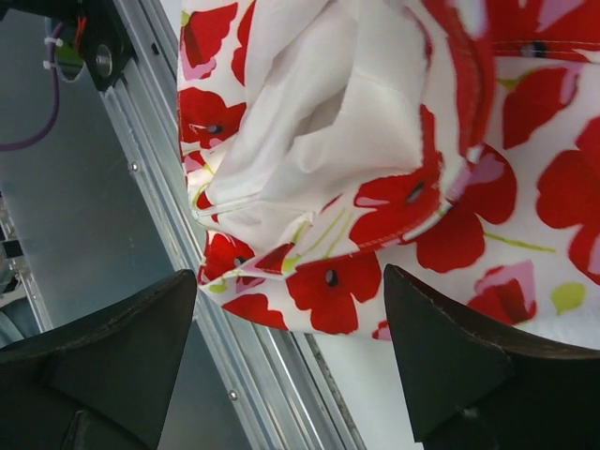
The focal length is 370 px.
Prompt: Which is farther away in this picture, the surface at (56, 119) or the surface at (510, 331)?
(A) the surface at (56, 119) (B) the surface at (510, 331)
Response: (A) the surface at (56, 119)

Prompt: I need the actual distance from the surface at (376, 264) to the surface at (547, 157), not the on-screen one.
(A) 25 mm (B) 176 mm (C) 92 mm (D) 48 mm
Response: (C) 92 mm

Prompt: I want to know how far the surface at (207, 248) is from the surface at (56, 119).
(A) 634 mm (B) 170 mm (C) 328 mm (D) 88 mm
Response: (C) 328 mm

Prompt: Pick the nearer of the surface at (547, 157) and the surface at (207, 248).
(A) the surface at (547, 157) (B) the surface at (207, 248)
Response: (A) the surface at (547, 157)

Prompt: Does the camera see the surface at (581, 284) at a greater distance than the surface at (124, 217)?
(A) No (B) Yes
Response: (A) No

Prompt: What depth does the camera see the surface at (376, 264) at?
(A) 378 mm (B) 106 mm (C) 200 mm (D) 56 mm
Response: (C) 200 mm

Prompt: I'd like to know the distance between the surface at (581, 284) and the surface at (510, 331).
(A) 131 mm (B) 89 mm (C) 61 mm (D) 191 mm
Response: (B) 89 mm

